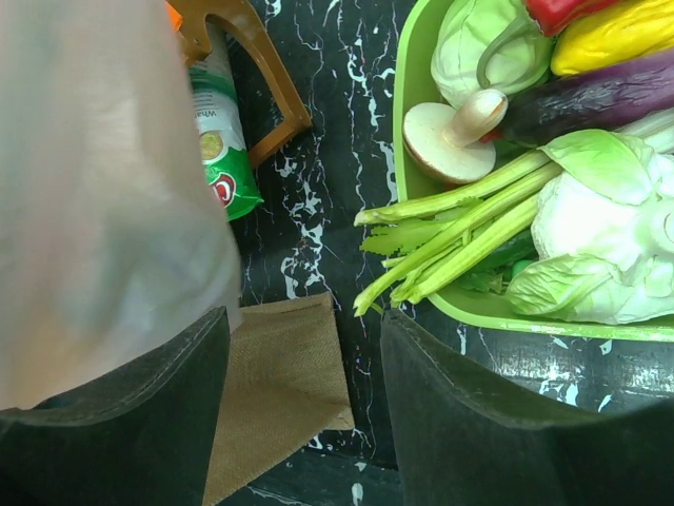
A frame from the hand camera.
In this image, the depth of the surface at x=524, y=209 is roughly 34.9 centimetres.
The camera sees the surface at x=37, y=473 at a depth of 4.8 centimetres.
In the comparison between the surface at x=308, y=52 and the surface at x=420, y=459, the closer to the camera is the surface at x=420, y=459.
Seen from the camera, the surface at x=256, y=80 lies at a depth of 54.0 centimetres.
The z-distance from the camera to the surface at x=353, y=468 is 49.0 centimetres.
The range from the camera to the surface at x=319, y=313 is 48.8 centimetres.
